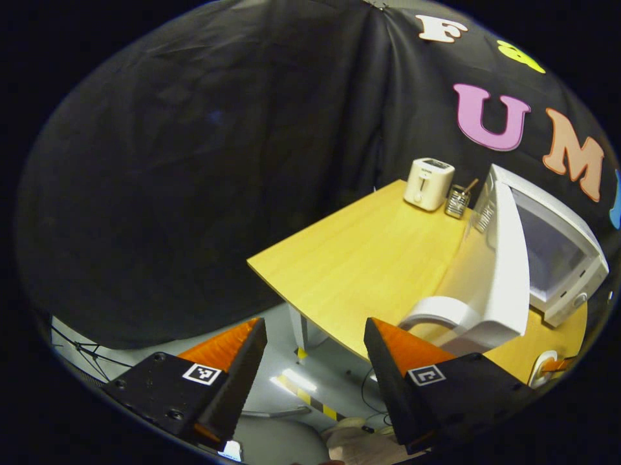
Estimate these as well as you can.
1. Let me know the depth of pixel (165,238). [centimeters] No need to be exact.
44 cm.
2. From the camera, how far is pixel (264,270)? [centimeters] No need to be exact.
37 cm.
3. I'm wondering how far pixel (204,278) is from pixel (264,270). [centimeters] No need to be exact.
35 cm.
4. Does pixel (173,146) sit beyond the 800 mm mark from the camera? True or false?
False.
